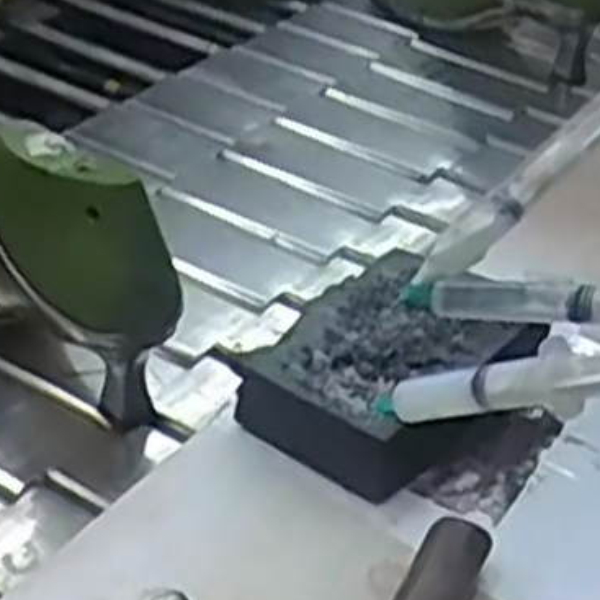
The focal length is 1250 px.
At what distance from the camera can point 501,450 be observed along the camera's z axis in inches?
20.51

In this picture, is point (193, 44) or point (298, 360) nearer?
point (298, 360)

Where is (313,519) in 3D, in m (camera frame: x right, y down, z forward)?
(0.005, 0.085, 0.480)

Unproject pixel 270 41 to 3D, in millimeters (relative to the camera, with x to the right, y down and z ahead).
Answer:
(-24, -211, 1041)

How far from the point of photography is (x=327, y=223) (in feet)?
2.569

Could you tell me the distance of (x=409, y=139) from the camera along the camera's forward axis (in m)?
0.901

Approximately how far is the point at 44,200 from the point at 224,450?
14.1 centimetres

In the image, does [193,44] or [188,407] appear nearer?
[188,407]

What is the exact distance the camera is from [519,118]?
93.3 cm

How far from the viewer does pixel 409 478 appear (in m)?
0.503

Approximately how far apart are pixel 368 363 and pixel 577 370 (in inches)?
4.84

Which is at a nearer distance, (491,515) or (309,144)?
(491,515)

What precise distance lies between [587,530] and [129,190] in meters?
0.238

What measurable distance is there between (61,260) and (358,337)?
13.7 centimetres

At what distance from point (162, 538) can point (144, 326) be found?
12.3 cm

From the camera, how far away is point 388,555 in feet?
1.538

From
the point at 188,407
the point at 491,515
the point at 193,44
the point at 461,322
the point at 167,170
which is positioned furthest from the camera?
the point at 193,44

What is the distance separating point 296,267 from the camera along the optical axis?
2.437ft

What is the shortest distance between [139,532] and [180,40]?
0.633 metres

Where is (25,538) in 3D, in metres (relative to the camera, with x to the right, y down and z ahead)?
(-0.118, 0.103, 0.536)

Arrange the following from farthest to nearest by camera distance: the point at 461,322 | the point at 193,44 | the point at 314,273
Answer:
the point at 193,44 > the point at 314,273 > the point at 461,322

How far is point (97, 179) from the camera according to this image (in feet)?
1.777

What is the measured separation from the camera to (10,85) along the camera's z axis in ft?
3.093
